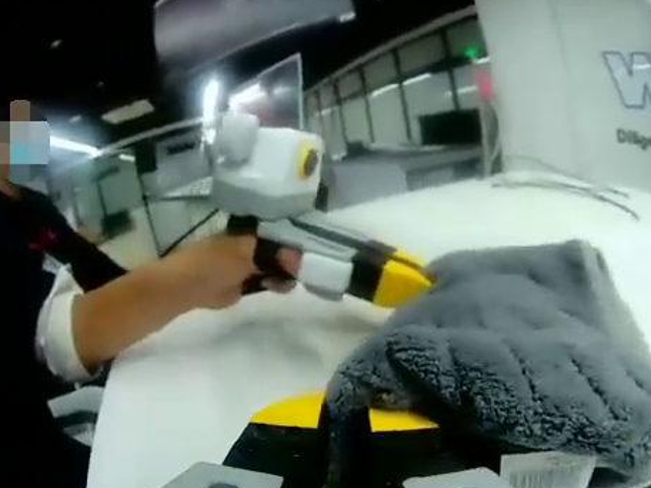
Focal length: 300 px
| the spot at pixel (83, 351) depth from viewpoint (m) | 0.236 |
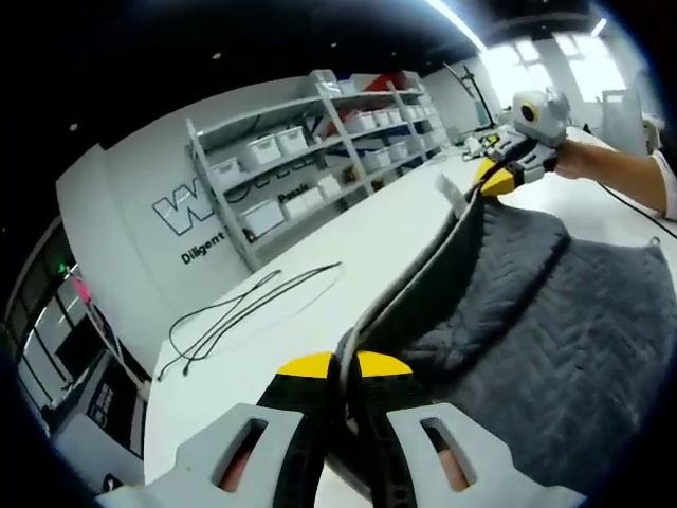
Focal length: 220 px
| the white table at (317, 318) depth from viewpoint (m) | 0.337 |
